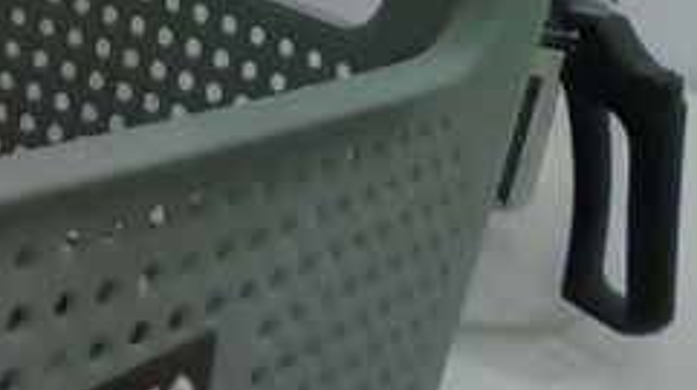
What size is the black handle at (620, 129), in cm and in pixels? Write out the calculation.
True size ≈ 11.0 cm
Edge pixels: (617, 17), (627, 334)
Size in pixels = √((627 − 617)² + (334 − 17)²) = 317 px
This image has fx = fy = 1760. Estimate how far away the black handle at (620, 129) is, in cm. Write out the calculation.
Depth = focal length × true size / size in pixels = 1760 × 11.0 / 317 = 61.1 cm
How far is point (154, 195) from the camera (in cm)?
28.1
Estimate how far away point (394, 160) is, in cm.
35.6
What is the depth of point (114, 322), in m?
0.28
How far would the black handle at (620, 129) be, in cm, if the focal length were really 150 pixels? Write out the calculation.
Depth = focal length × true size / size in pixels = 150 × 11.0 / 317 = 5.2 cm
